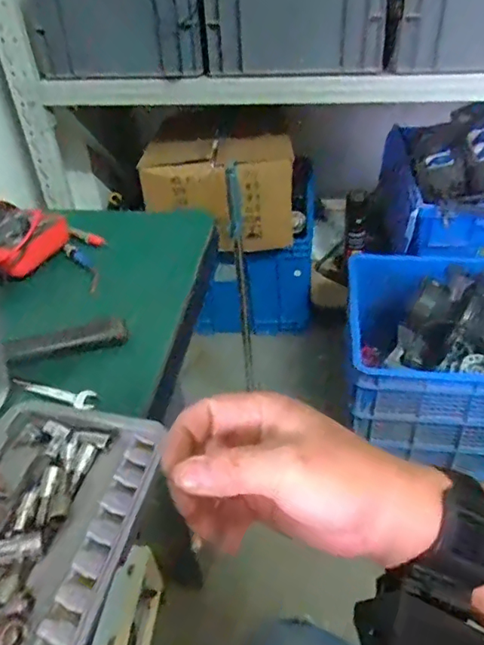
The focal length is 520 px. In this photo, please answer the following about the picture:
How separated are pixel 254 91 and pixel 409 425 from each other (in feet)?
2.964

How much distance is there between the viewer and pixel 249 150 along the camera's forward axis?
4.476ft

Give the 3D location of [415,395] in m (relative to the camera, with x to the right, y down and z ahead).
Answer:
(0.359, 0.150, 1.103)

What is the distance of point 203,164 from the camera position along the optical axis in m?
1.313

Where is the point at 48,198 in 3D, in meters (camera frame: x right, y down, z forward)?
(-0.583, -0.374, 1.556)

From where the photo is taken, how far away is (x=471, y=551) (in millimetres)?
255

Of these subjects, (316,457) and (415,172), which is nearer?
(316,457)

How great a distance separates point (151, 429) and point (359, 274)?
0.994 meters

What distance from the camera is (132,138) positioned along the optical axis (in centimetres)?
166.6

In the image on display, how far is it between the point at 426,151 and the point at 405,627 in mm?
1694

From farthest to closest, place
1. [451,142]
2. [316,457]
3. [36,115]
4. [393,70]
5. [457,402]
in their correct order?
1. [451,142]
2. [36,115]
3. [393,70]
4. [457,402]
5. [316,457]

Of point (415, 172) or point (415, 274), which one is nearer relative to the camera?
point (415, 274)

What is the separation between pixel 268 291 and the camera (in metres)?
1.565

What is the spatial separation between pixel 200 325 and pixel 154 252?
896 mm

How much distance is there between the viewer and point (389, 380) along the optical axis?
1.086 meters

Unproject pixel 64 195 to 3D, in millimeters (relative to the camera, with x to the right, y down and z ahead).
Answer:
(-531, -380, 1545)

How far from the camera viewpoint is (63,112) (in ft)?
5.376

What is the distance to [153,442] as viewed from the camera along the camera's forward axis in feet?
1.214

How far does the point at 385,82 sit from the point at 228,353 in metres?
0.865

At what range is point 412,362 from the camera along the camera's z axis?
4.063 ft

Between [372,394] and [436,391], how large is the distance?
0.128m

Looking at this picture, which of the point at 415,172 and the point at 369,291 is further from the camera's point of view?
the point at 415,172

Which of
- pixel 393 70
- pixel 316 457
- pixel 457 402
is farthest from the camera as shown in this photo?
pixel 393 70
